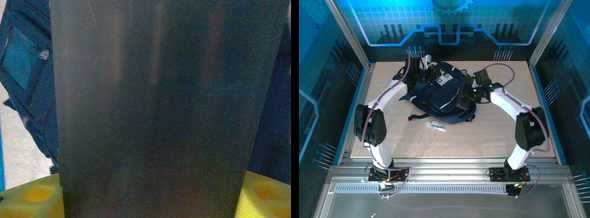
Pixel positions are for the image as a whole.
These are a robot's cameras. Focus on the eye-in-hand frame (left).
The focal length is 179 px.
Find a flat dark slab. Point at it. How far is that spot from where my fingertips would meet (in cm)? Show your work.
Where the fingertips would meet: pixel (148, 176), depth ≈ 9.3 cm
Flat dark slab: pixel (154, 109), depth ≈ 5.9 cm
Ahead = object depth - fingertip depth = 5.9 - 9.3 = -3.4 cm
Right of the fingertips ≈ 0.1 cm
Down from the fingertips ≈ -3.5 cm
Distance = √(ahead² + right² + down²) = √((-3.4)² + 0.1² + (-3.5)²) = 4.9 cm
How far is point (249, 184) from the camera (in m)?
0.07
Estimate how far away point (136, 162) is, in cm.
6.4
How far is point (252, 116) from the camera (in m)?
0.06
